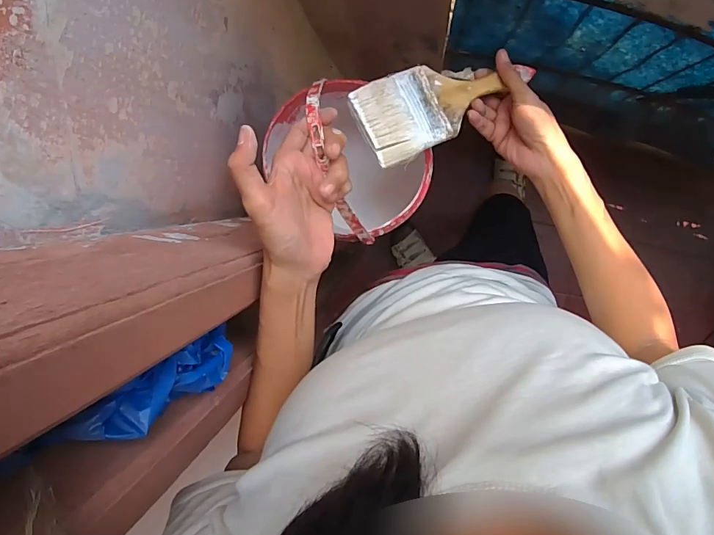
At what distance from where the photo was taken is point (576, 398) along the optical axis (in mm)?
200

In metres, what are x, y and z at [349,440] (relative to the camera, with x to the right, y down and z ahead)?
(-0.003, 0.094, 0.232)

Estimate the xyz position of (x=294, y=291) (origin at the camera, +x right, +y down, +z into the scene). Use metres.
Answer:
(-0.048, 0.019, 0.347)

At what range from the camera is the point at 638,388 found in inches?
7.57

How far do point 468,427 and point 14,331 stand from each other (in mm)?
198

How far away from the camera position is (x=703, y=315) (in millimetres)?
1309

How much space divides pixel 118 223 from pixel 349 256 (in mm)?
1087

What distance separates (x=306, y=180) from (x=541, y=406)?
24.2cm

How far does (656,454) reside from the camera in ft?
0.503

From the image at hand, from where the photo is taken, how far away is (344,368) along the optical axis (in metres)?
0.282

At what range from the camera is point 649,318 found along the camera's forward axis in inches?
13.58

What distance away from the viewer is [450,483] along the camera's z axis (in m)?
0.182

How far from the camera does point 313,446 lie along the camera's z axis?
23.9 centimetres

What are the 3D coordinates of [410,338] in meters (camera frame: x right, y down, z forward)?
(0.035, 0.046, 0.288)

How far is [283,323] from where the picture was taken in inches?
14.05
